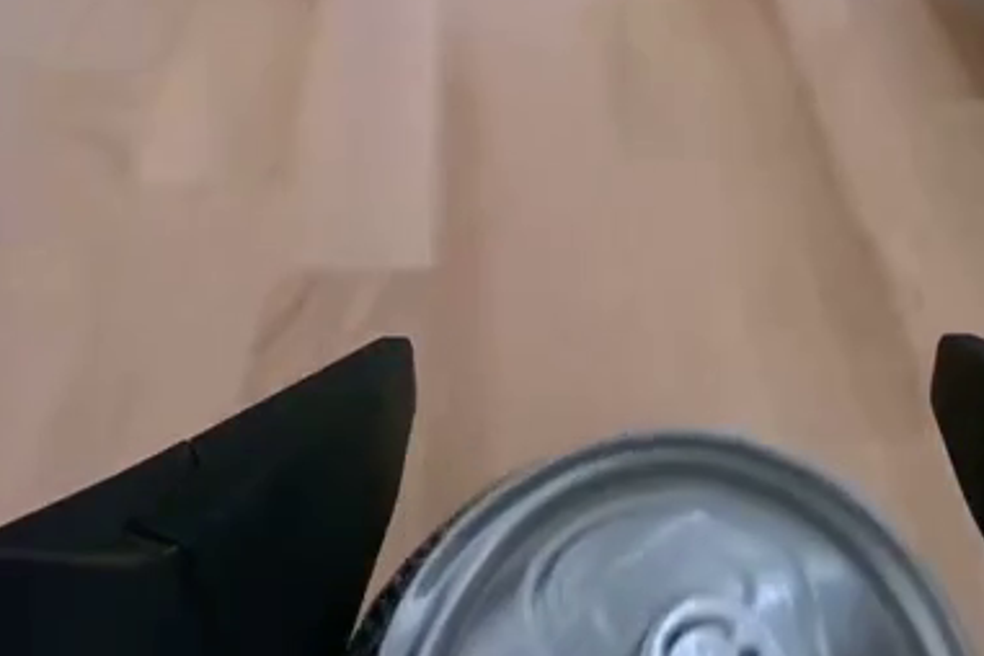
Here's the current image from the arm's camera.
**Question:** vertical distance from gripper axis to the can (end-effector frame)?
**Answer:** 5 mm down.

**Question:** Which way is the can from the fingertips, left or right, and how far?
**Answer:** 4 mm left.

